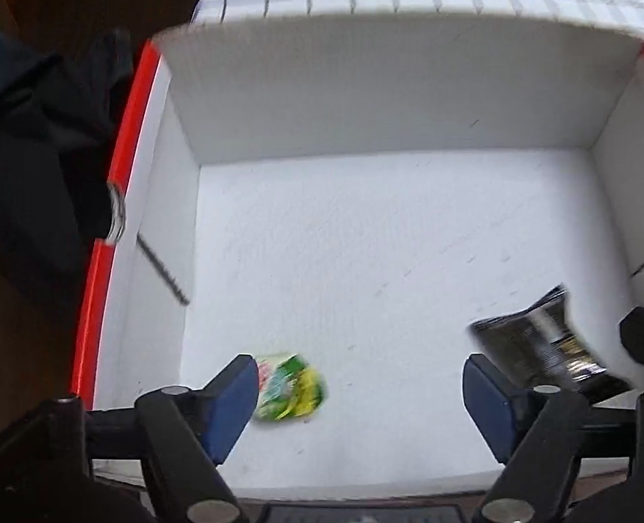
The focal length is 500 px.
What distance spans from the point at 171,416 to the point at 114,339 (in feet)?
0.319

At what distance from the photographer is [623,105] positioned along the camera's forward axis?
26.3 centimetres

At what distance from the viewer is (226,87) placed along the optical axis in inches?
10.49

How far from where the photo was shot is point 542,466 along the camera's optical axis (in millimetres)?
69

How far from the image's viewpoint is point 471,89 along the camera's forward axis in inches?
10.62

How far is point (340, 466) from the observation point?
0.787ft

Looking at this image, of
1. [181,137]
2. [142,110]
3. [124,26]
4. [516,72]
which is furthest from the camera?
[124,26]

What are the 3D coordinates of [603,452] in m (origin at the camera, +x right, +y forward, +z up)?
(0.054, 0.082, -0.038)

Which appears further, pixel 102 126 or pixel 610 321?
pixel 102 126

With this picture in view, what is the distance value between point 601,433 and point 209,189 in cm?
27.7

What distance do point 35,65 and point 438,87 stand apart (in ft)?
1.917

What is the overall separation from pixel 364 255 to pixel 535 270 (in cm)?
10.2

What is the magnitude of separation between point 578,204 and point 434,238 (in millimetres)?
103

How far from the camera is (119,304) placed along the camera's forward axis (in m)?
0.185

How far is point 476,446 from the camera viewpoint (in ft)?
0.783

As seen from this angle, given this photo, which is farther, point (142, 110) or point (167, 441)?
point (142, 110)

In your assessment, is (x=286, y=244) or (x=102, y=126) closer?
(x=286, y=244)

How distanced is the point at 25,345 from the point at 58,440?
1188mm

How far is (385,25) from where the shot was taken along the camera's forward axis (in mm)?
235

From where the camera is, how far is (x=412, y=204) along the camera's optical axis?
11.94 inches

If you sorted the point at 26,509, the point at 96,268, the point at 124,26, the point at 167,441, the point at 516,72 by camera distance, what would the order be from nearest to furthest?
the point at 26,509 → the point at 167,441 → the point at 96,268 → the point at 516,72 → the point at 124,26

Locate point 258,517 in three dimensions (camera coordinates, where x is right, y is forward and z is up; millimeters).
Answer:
(-9, 61, -34)

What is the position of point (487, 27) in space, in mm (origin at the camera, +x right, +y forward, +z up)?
(84, 232, 122)
